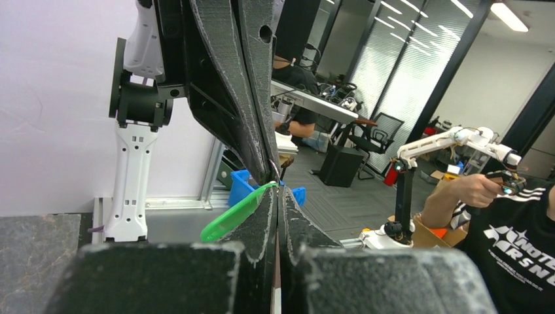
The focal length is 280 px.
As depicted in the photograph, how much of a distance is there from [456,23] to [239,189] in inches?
163.11

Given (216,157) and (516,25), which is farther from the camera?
(516,25)

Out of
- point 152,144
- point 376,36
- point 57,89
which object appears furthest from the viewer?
point 376,36

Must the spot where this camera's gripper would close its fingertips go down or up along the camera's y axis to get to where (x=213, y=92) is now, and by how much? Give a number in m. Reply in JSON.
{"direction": "up", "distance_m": 0.058}

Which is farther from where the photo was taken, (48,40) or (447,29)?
(447,29)

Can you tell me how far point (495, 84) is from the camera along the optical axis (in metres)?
3.501

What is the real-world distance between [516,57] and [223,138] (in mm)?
4482

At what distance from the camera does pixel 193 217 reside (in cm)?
81.1

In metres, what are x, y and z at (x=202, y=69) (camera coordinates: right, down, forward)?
(-0.048, -0.054, 0.171)

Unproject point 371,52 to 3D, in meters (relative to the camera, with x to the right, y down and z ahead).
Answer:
(1.387, -1.642, 4.371)

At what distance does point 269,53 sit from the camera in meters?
0.156

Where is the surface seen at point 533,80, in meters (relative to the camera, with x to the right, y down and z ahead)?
(2.960, -0.915, 3.300)

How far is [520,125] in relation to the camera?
3069 millimetres

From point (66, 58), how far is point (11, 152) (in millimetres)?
242

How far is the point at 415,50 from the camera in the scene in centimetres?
401.1

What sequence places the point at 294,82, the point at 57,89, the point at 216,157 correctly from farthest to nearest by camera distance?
the point at 294,82 > the point at 216,157 > the point at 57,89

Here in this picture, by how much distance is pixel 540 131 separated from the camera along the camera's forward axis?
9.722 ft

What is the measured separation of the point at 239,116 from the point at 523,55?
4498mm

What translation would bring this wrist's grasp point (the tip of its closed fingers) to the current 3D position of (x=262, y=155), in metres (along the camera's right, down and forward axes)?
(-0.008, -0.020, 0.002)

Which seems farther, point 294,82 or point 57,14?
point 294,82

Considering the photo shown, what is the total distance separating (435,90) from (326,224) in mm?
2556

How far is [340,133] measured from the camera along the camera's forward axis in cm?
408.1

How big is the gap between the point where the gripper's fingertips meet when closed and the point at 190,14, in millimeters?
107

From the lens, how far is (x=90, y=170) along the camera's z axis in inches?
27.58

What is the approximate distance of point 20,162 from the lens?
62.0 cm

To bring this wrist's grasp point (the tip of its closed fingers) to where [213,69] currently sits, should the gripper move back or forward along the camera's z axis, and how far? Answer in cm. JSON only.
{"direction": "forward", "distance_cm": 2.3}

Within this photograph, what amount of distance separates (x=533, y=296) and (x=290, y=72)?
0.958 metres
